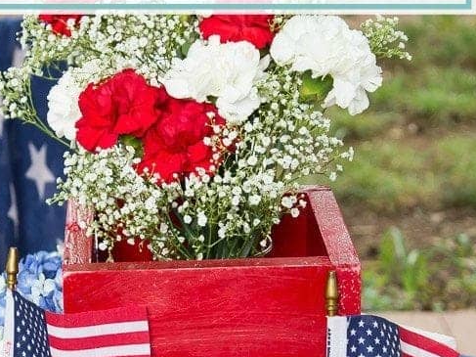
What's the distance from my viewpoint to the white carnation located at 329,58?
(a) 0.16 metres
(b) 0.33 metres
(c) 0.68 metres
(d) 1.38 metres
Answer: d
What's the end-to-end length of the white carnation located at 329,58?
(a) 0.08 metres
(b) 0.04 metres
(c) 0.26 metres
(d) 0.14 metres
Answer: a
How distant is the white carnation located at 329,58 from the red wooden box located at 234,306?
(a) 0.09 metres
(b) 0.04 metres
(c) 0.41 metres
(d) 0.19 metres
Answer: d
